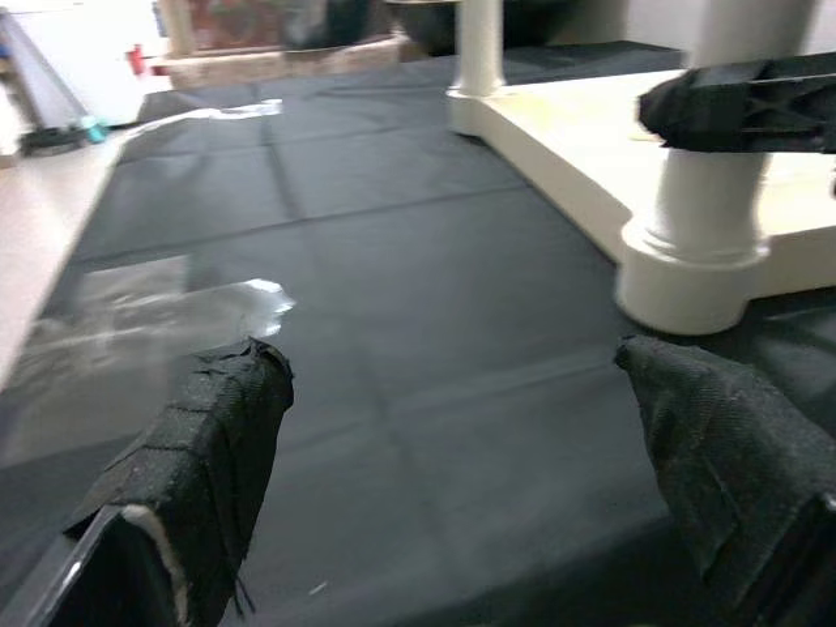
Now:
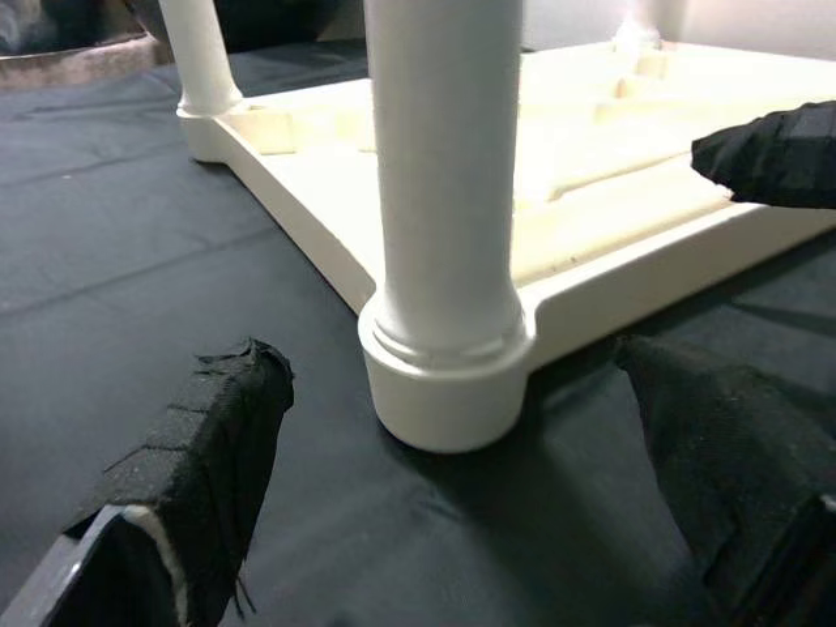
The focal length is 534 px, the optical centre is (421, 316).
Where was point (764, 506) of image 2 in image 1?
on the gripper
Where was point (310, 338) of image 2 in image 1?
[560, 257]
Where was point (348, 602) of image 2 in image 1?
[599, 401]
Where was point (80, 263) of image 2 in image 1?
[380, 192]
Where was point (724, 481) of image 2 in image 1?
on the gripper
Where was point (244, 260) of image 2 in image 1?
[503, 202]
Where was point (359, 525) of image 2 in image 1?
[606, 365]
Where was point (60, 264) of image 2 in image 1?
[367, 191]
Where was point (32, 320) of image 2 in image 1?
[355, 222]
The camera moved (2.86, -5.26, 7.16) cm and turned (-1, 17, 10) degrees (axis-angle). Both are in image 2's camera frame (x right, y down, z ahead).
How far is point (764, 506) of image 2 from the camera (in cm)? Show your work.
Same point in image 1: it moves with the camera, so can't triangulate
Estimated depth: about 6.4 cm
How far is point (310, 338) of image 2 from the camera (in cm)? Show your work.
Same point in image 1: (560, 257)
Lens distortion: small
Without the rotation = (560, 257) rotated by (1, -17, -10) degrees = (387, 240)
Shift in y = 240 - 338 = -98 px
Pixels from centre = 240 - 316 = -76 px
Depth = (focal length * move down - pixels from centre * move ahead) / shift = (534 * (-5.26) - (-76) * 7.16) / (-98) = (-2808.84 - (-544.16)) / (-98) = -2264.68 / (-98) = 23.1 cm
